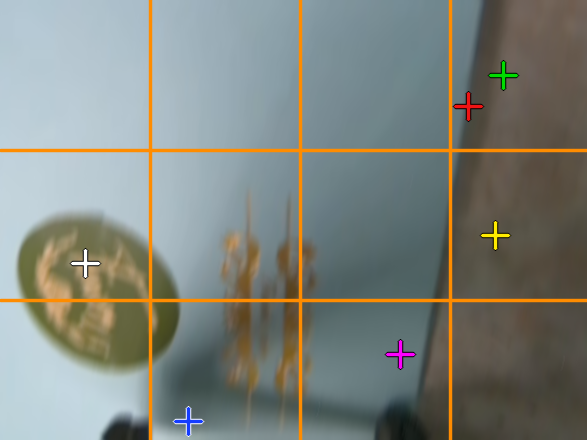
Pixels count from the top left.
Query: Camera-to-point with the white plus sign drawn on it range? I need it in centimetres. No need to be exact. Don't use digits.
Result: ten centimetres
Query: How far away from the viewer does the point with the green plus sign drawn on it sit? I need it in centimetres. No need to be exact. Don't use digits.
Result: seven centimetres
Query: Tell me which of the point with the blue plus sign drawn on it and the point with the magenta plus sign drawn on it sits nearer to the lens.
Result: the point with the magenta plus sign drawn on it
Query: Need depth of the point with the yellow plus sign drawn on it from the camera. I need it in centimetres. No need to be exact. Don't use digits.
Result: eight centimetres
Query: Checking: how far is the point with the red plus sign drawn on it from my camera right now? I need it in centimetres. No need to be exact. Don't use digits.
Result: seven centimetres
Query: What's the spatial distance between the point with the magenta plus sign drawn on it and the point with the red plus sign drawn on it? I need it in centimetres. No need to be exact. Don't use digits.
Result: four centimetres
